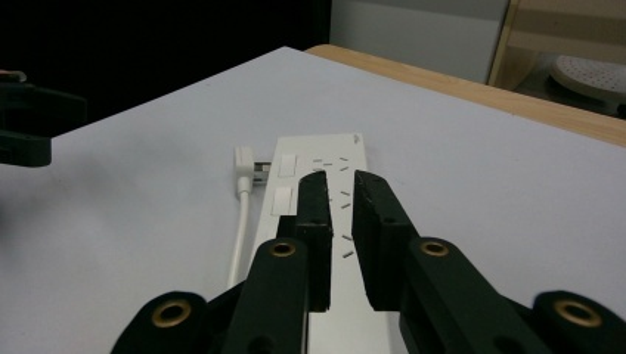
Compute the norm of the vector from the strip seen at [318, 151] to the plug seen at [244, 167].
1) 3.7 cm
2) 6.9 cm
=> 2)
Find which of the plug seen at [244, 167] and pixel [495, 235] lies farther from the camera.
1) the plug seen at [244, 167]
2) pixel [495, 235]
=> 1)
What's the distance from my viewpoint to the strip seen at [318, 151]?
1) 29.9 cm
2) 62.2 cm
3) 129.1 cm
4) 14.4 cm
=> 1)
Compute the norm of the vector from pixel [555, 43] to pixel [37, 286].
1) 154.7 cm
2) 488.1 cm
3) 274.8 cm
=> 1)
